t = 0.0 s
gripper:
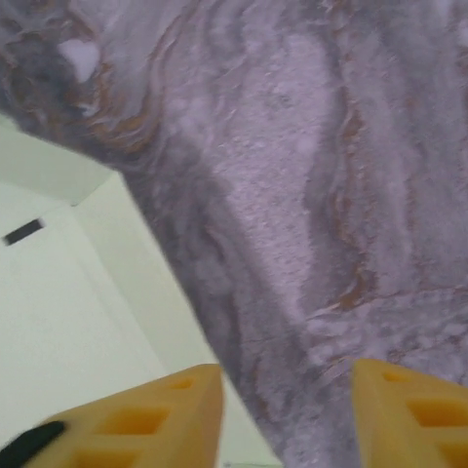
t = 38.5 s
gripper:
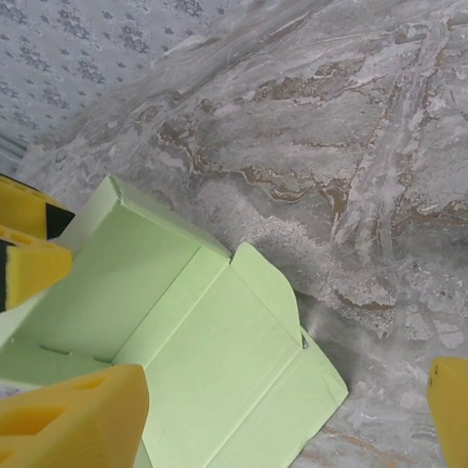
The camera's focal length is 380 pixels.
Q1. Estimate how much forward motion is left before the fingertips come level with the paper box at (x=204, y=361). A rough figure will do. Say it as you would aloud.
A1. fourteen centimetres

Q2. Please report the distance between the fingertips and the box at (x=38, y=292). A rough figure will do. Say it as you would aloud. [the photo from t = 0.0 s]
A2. sixteen centimetres

